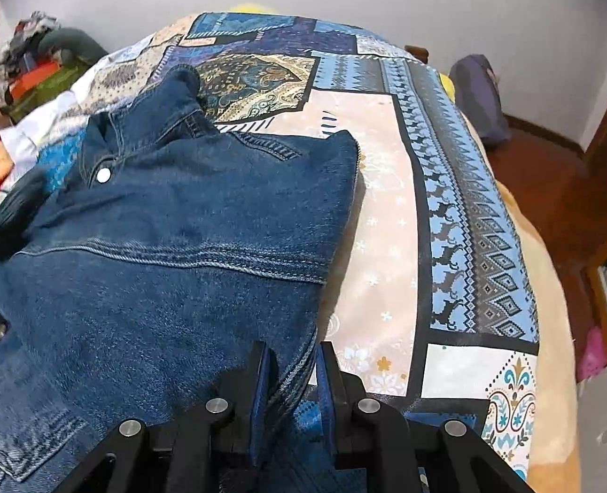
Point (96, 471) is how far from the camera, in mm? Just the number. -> 38
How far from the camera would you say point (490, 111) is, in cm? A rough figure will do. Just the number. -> 102
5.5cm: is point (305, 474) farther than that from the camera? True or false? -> True
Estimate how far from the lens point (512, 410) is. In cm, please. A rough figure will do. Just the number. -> 10
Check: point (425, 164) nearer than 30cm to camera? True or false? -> True
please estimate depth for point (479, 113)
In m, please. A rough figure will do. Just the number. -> 1.05
